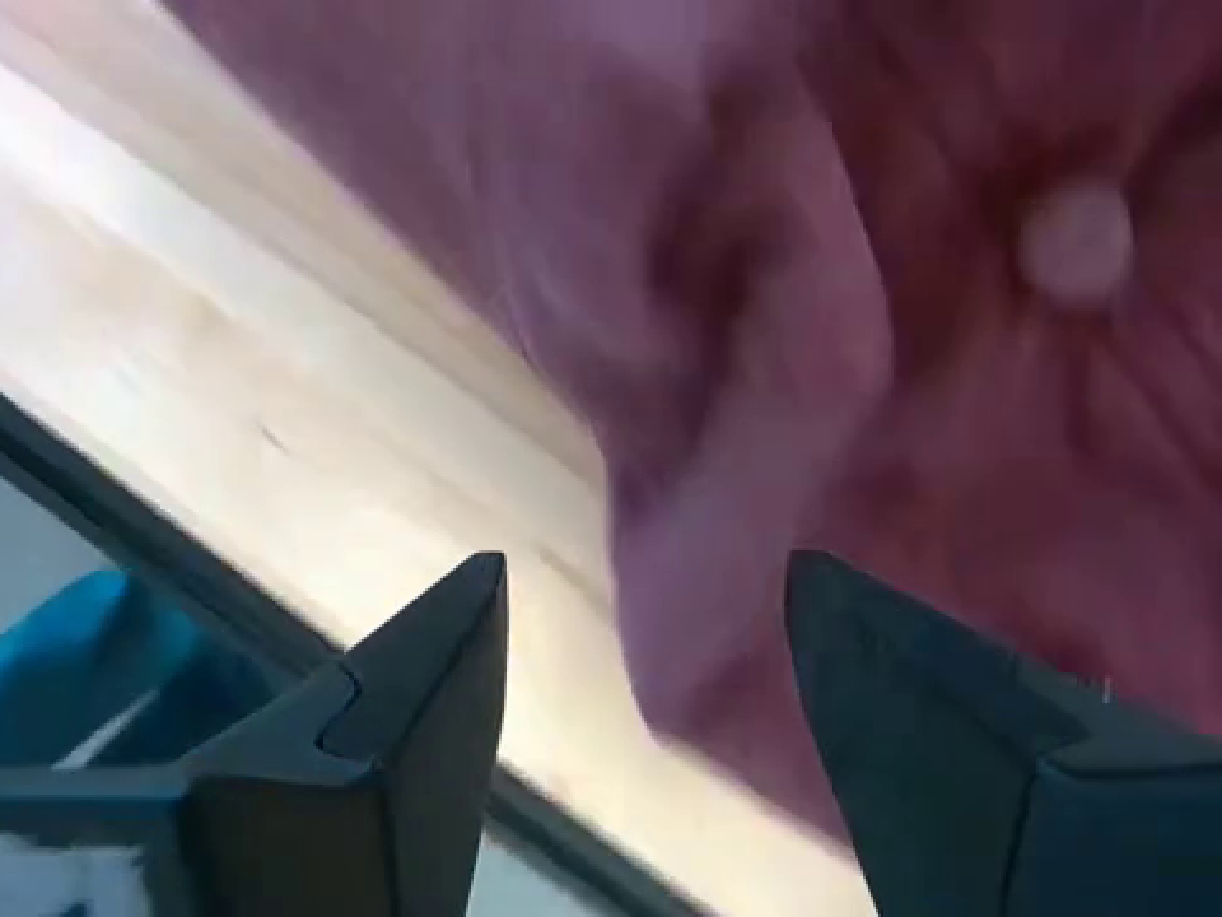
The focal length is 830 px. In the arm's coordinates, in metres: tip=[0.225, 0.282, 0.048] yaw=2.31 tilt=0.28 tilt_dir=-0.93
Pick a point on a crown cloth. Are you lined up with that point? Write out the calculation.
Crown cloth: at (703, 622)
Spot straight below the gripper: (713, 480)
Offset right in the image ≈ 0.000 m
Offset up in the image ≈ -0.025 m
Image right, in the arm's axes = (cos(yaw), sin(yaw)) = (cos(2.31), sin(2.31)) = (-0.674, 0.739)
Image up, in the arm's axes = (-sin(yaw), cos(yaw)) = (-0.739, -0.674)
Move = offset right × image right + offset up × image up = 0.000 × (-0.674, 0.739) + (-0.025) × (-0.739, -0.674) = (0.018, 0.017) m
Goal = tip + move = (0.225, 0.282) + (0.018, 0.017) = (0.243, 0.299) m
Length of the move = √(0.018² + 0.017²) = 0.025 m
Lined up (within 0.02 m)? 0.025 ≥ 0.02, so no
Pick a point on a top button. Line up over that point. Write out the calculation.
Top button: at (1078, 235)
Spot straight below the gripper: (713, 480)
Offset right in the image ≈ 0.056 m
Offset up in the image ≈ 0.044 m
Image right, in the arm's axes = (cos(yaw), sin(yaw)) = (cos(2.31), sin(2.31)) = (-0.674, 0.739)
Image up, in the arm's axes = (-sin(yaw), cos(yaw)) = (-0.739, -0.674)
Move = offset right × image right + offset up × image up = 0.056 × (-0.674, 0.739) + 0.044 × (-0.739, -0.674) = (-0.070, 0.012) m
Goal = tip + move = (0.225, 0.282) + (-0.070, 0.012) = (0.155, 0.294) m
Length of the move = √((-0.070)² + 0.012²) = 0.071 m
Lined up to begin with (within 0.02 m)? 0.071 ≥ 0.02, so no
